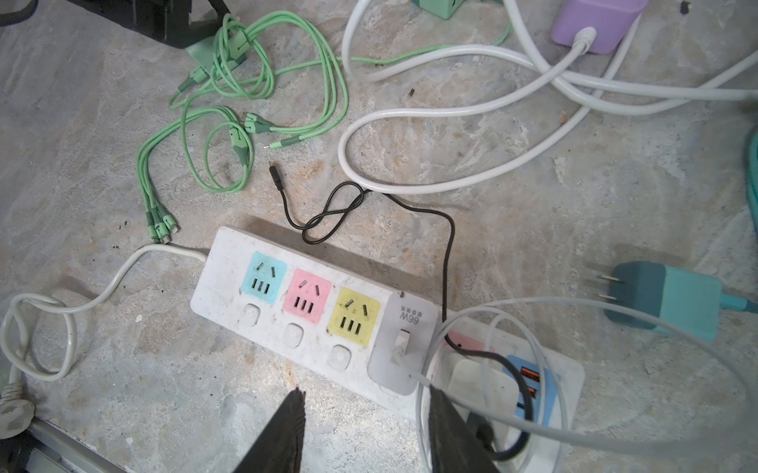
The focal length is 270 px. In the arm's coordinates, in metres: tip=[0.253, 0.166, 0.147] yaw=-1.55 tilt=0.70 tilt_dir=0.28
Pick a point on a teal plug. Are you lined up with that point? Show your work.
Teal plug: pixel (680, 296)
Where the gripper would land if lowered vertically: (383, 373)
Offset right in the image ≈ 0.185 m
Offset up in the image ≈ 0.039 m
Image right, in the arm's axes = (cos(yaw), sin(yaw)) = (cos(-1.55), sin(-1.55)) = (0.021, -1.000)
Image up, in the arm's axes = (-sin(yaw), cos(yaw)) = (1.000, 0.021)
Move = offset right * image right + offset up * image up = 0.185 * (0.021, -1.000) + 0.039 * (1.000, 0.021) = (0.043, -0.184) m
Target = tip + move = (0.253, 0.166) + (0.043, -0.184) = (0.296, -0.018) m
Distance to move = sqrt(0.043^2 + (-0.184)^2) = 0.189 m
Lined up (within 0.02 m)? 0.189 >= 0.02, so no
